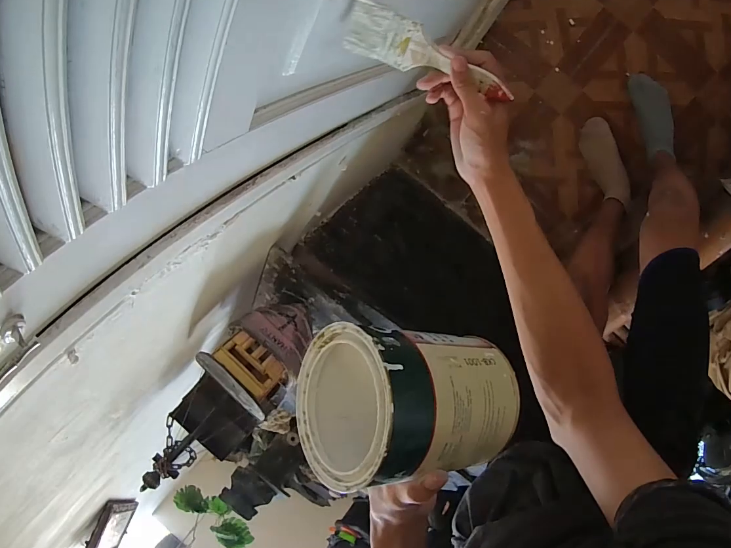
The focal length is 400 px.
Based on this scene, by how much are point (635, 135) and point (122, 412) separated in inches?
49.33

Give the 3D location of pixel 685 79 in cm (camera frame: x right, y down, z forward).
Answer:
(75.0, -46.0, 63.8)

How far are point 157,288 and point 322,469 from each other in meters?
0.331

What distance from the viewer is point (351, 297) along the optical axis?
886 mm

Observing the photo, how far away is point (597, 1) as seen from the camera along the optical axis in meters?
0.660

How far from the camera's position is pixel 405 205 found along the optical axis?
3.692 ft

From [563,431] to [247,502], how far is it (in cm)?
168.5

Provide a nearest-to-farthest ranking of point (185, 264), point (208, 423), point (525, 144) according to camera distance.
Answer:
point (185, 264) → point (208, 423) → point (525, 144)

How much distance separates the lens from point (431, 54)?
0.353 m

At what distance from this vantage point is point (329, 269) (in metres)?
0.940

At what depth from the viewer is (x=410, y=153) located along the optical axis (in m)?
1.198

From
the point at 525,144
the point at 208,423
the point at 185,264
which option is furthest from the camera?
the point at 525,144

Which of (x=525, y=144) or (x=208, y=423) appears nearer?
(x=208, y=423)

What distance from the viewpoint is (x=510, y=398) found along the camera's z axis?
0.888 feet

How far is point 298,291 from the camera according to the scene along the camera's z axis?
2.677 feet

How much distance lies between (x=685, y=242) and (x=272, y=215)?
0.626 m

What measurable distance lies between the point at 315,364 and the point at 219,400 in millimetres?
558

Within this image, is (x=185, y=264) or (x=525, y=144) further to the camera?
(x=525, y=144)

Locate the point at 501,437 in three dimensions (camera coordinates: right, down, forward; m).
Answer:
(0.099, 0.119, 0.265)

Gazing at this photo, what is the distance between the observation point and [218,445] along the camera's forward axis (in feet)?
2.438

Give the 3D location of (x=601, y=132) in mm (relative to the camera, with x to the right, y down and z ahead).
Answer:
(574, -346, 818)

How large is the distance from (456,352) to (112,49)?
0.294 metres
